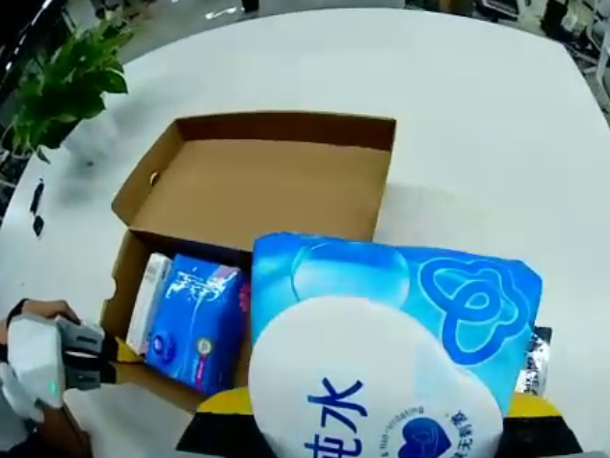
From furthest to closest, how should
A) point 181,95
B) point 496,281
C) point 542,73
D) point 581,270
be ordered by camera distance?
point 181,95 → point 542,73 → point 581,270 → point 496,281

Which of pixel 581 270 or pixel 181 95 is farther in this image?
pixel 181 95

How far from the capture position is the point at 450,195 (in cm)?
33.0

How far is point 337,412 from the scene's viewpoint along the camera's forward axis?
2.56 inches

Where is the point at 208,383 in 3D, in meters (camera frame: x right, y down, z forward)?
(-0.103, 0.147, 0.251)

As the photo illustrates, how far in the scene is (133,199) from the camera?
12.49 inches

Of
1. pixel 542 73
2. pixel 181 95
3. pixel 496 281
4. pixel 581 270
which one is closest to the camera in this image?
pixel 496 281

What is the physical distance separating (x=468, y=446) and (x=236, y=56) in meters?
0.80

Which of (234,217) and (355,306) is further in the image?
(234,217)

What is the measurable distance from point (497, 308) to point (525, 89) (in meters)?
0.56

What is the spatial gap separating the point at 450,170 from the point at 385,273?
0.34 meters

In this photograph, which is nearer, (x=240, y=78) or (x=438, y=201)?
(x=438, y=201)

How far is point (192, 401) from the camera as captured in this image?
0.23 meters

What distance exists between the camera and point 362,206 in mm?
263

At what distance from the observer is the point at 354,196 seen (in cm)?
27.2

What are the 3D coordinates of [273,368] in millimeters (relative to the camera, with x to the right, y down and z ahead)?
(-10, 37, 72)

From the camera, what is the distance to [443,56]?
1.545ft

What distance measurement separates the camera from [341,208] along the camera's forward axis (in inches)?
10.51

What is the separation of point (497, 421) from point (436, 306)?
0.04 m

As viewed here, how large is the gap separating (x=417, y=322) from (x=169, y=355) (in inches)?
11.27

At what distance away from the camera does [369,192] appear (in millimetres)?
271

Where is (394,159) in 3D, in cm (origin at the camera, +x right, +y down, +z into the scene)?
(11.7, -9.6, 37.4)

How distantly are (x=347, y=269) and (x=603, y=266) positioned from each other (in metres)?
0.41
